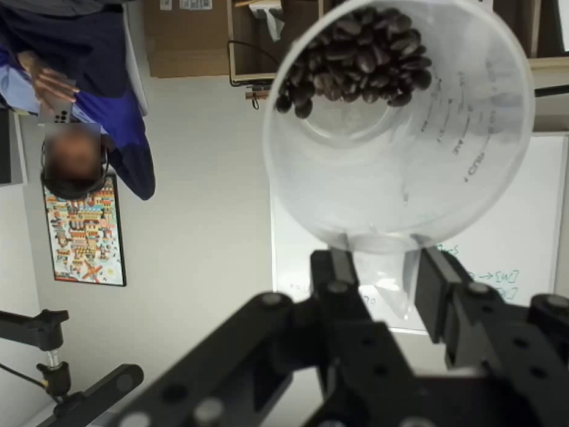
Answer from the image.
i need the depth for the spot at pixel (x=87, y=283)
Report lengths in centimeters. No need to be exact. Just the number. 242
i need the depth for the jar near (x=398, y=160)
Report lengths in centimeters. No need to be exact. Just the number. 18
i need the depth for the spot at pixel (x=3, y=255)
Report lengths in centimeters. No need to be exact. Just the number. 224
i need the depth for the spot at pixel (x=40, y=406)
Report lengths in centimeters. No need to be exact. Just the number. 268
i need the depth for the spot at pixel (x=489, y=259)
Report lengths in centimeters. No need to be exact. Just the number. 178
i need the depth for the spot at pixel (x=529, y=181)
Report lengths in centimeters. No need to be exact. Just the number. 166
